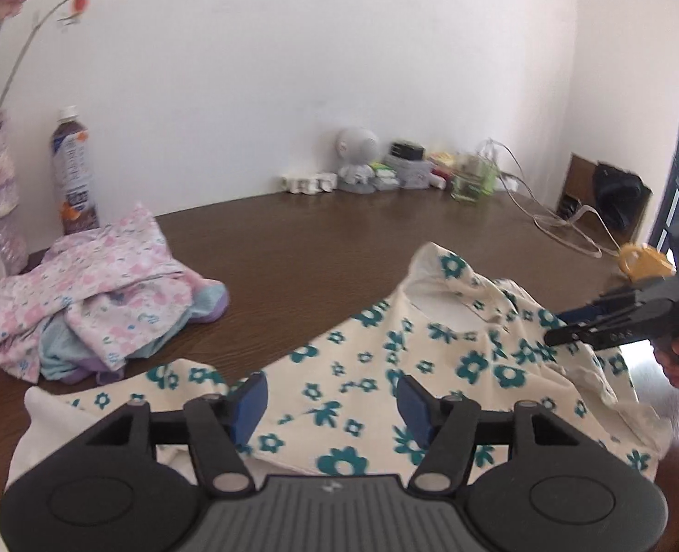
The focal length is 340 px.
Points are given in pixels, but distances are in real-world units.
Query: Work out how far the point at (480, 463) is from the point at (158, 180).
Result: Approx. 58.1 cm
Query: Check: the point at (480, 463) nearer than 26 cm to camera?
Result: Yes
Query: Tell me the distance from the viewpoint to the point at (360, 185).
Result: Approx. 70.1 cm
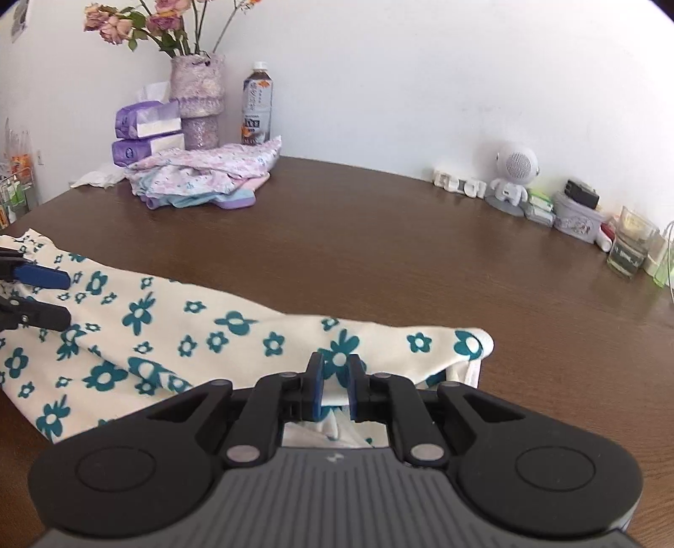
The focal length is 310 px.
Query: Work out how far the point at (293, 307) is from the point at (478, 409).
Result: Approx. 18.3 cm
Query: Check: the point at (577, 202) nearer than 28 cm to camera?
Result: No
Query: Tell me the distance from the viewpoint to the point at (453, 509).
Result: Approx. 3.9 cm
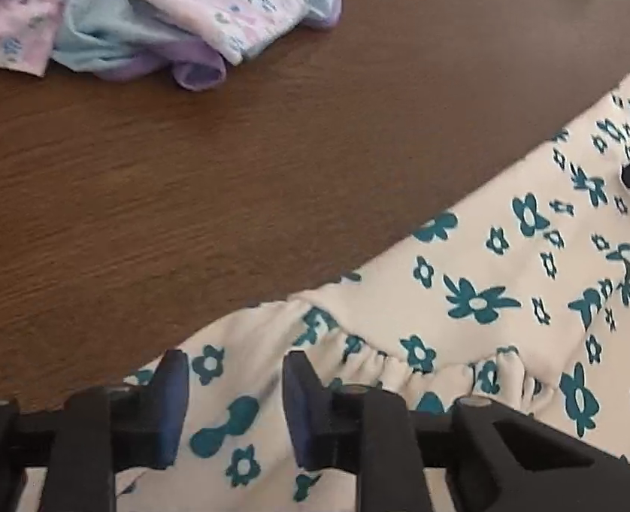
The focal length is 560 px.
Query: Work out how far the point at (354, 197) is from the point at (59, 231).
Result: Approx. 13.6 cm
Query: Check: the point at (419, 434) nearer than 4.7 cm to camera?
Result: No
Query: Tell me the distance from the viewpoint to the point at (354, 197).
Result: Approx. 26.7 cm
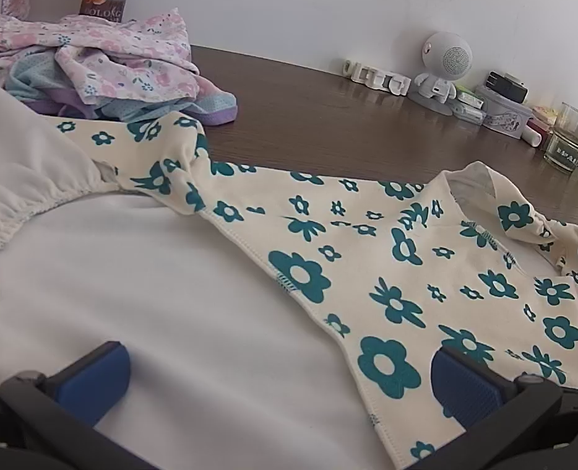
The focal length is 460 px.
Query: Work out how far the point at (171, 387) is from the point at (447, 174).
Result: Approx. 28.4 cm
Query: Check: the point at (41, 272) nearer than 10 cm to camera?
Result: No
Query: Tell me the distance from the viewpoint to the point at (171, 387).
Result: Approx. 15.2 cm
